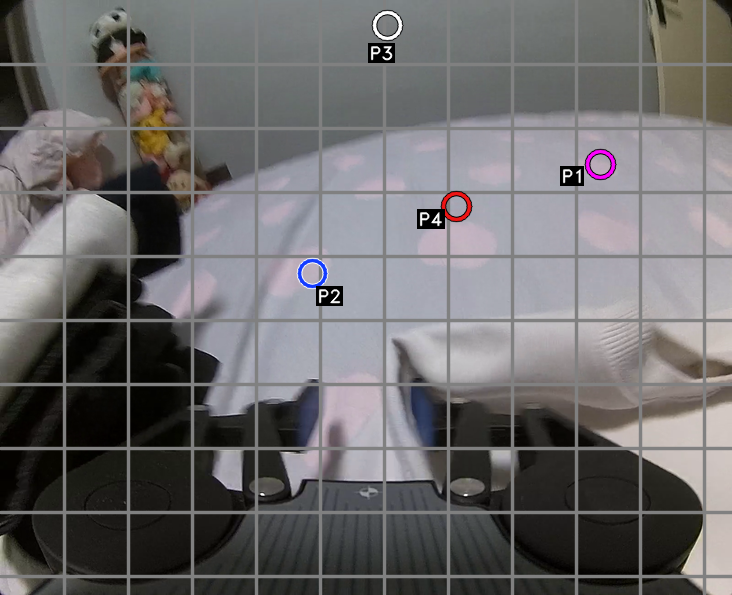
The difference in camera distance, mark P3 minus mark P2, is 70.0 cm.
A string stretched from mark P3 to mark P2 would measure 130.2 cm.
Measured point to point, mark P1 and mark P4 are 24.0 cm apart.
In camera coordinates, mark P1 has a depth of 35.3 cm.
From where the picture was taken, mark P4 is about 34.1 cm away.
